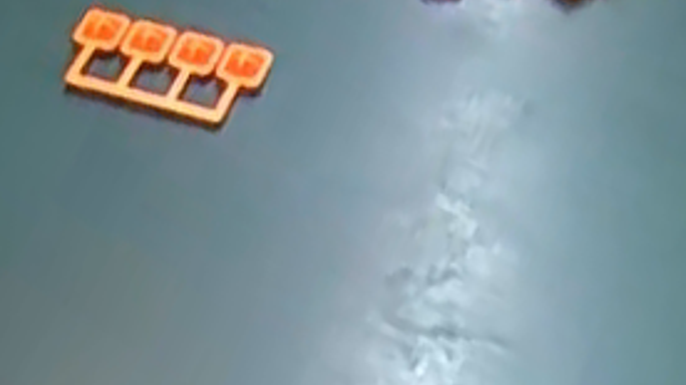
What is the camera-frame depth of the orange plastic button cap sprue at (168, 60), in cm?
41.6
